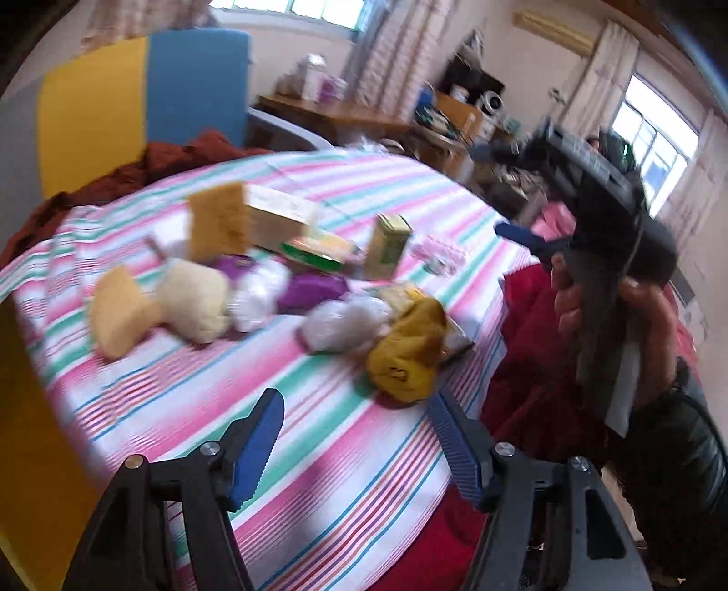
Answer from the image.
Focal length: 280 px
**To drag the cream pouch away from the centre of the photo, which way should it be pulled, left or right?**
left

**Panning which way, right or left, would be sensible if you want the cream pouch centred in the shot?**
left

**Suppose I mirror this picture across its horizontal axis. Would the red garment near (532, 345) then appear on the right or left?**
right

